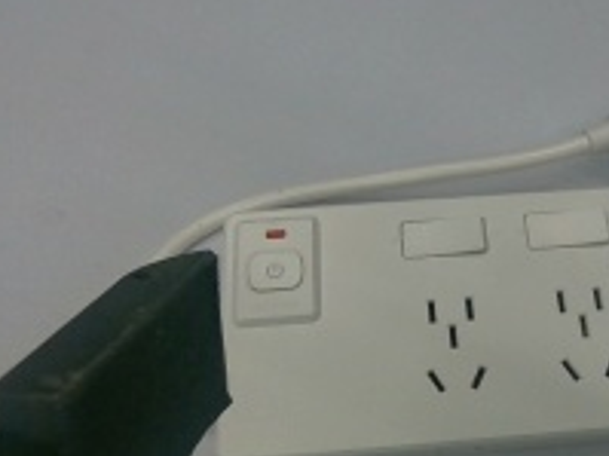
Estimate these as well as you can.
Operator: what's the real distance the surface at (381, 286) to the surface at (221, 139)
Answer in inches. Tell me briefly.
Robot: roughly 4.1 inches
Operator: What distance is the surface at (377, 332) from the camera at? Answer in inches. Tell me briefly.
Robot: 8.6 inches, roughly.
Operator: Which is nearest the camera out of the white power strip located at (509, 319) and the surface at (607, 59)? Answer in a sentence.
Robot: The white power strip located at (509, 319) is closer to the camera.
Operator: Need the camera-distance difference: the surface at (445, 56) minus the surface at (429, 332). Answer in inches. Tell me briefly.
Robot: Roughly 2.9 inches farther from the camera.
